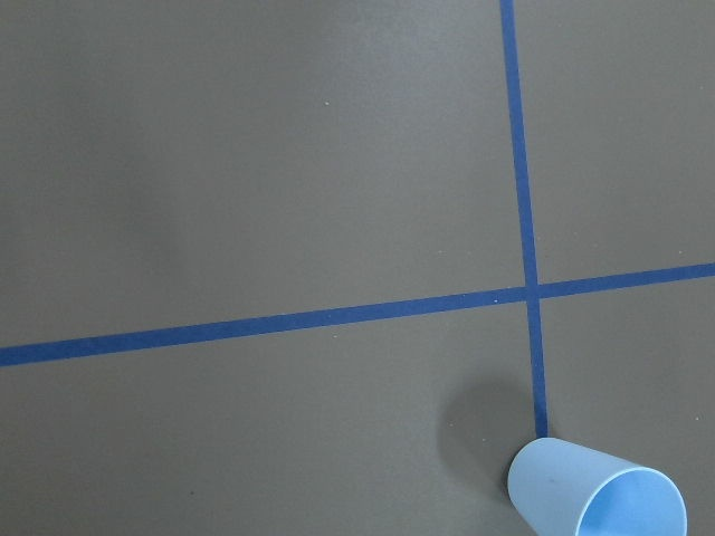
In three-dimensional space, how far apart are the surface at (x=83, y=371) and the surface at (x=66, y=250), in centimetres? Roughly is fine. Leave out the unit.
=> 7
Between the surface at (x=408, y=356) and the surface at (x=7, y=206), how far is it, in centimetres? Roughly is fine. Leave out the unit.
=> 24
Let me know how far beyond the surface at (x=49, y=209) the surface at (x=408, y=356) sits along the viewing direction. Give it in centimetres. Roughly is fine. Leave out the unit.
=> 6
